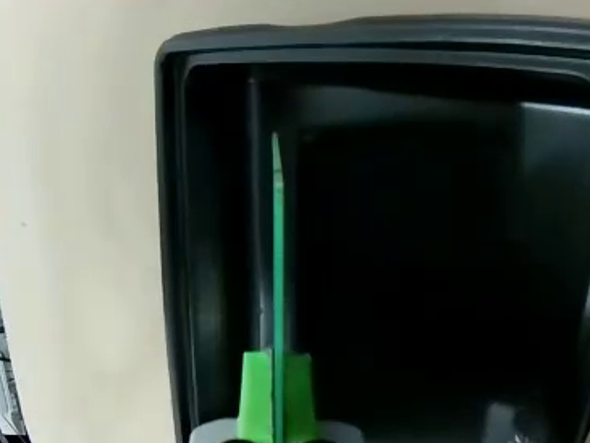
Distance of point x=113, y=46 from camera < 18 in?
Yes

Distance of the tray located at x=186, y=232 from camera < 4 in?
No

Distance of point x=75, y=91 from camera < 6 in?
No

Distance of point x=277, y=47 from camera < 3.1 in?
No

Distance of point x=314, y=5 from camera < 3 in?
No

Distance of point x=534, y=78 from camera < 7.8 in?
Yes

